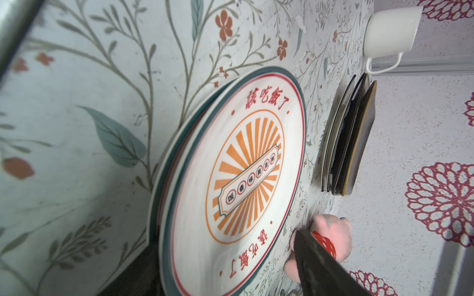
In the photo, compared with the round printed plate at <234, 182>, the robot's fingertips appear lower.
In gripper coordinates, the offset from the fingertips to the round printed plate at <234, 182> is 1 mm right, 4 mm up and 41 mm forward.
